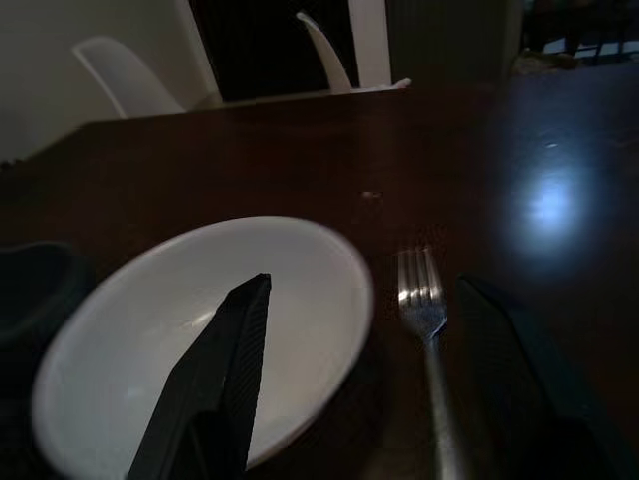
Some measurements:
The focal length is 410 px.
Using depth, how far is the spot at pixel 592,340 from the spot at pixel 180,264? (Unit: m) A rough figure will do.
roughly 0.22 m
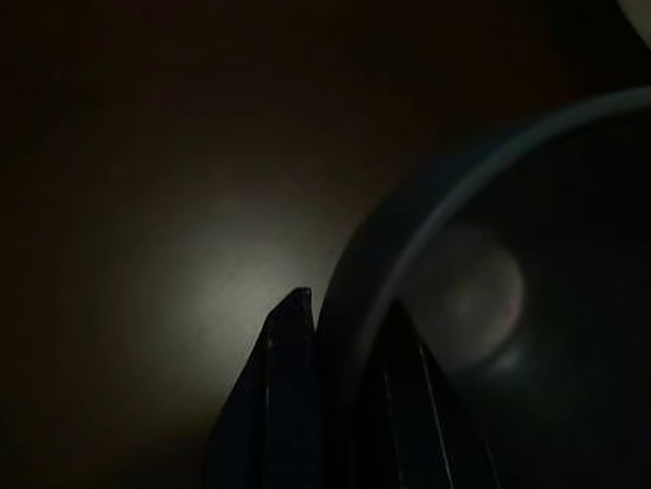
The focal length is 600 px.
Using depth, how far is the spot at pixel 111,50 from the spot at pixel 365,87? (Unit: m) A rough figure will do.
roughly 0.08 m
